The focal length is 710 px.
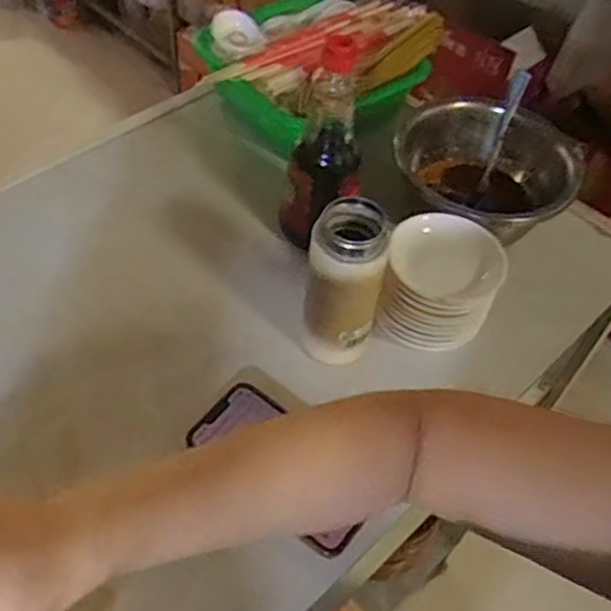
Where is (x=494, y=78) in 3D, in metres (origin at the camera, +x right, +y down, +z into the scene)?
(0.416, -0.501, 1.564)

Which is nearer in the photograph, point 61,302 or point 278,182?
point 61,302

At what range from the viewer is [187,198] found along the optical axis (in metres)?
0.705

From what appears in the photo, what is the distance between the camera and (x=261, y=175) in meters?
0.742

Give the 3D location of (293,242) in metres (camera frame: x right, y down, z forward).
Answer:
(-0.011, -0.060, 0.677)

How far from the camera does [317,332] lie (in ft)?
1.909

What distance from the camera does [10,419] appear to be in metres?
0.569

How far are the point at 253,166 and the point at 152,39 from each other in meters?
1.571

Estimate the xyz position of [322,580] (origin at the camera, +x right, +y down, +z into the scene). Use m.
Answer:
(0.012, 0.191, 0.494)

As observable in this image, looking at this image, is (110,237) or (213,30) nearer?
(110,237)

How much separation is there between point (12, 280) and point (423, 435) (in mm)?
425

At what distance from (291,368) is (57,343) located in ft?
0.662

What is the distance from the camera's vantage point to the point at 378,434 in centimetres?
36.6

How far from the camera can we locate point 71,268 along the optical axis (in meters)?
0.646

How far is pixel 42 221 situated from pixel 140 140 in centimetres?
13.9

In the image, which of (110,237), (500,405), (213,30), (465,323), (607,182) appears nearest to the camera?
(500,405)

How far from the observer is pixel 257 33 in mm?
754

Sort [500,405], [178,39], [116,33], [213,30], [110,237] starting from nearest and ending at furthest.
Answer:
[500,405] < [110,237] < [213,30] < [178,39] < [116,33]

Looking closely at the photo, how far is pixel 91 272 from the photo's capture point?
2.123 feet

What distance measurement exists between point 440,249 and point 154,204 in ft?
0.934

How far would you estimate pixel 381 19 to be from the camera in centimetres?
79.0

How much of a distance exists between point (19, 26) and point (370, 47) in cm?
195.6
